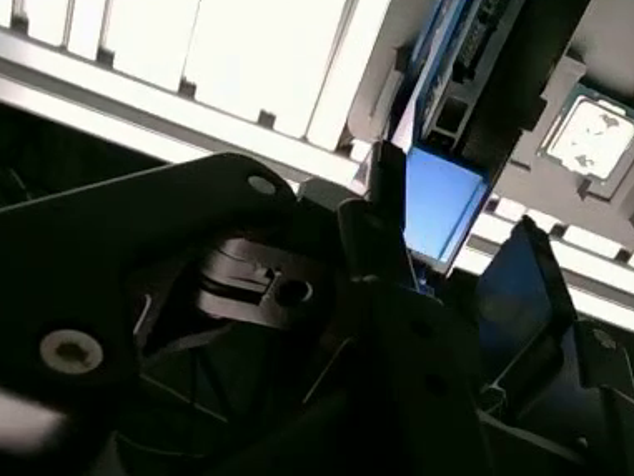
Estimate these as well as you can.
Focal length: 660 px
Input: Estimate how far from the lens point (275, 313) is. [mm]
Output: 112 mm
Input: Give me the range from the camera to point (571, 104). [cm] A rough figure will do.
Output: 28 cm
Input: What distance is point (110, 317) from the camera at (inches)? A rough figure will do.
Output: 3 in
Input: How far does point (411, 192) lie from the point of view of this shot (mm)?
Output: 163 mm
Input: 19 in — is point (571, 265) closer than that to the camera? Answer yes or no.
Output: Yes
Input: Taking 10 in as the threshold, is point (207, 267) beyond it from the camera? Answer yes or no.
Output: No
